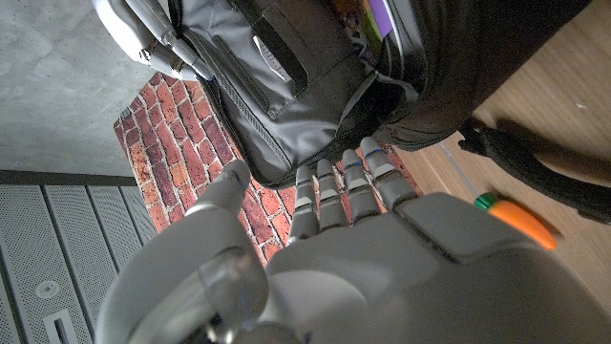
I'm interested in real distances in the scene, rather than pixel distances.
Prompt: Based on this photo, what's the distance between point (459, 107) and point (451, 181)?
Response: 335 millimetres.

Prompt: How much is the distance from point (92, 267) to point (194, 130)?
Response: 998 millimetres.

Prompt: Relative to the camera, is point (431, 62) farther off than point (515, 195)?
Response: No.

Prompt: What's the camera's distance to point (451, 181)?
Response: 428 millimetres.

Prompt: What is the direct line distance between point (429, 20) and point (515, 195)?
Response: 310 millimetres.

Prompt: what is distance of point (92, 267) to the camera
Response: 1156 millimetres.

